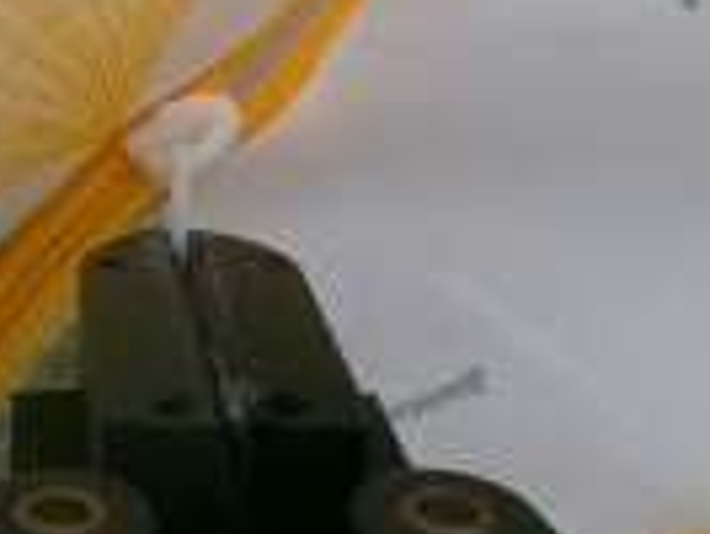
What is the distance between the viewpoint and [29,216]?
11.2cm

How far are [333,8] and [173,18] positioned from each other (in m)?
0.028

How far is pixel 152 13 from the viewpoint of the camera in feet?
0.388

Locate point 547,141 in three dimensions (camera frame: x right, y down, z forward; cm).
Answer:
(2.5, -1.7, 17.2)

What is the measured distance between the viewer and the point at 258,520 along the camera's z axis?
0.081m

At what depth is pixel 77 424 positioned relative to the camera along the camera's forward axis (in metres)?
0.089

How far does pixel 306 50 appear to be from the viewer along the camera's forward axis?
139 millimetres

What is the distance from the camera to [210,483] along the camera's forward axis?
0.080 m

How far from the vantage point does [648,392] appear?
0.179 m

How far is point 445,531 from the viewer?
73 millimetres

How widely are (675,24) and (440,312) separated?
6.0cm

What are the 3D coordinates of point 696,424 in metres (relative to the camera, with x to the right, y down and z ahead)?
(0.047, 0.023, 0.183)

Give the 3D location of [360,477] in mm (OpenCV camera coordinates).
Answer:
(0, 15, 83)

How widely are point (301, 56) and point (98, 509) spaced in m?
0.078

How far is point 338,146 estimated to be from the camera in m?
0.145
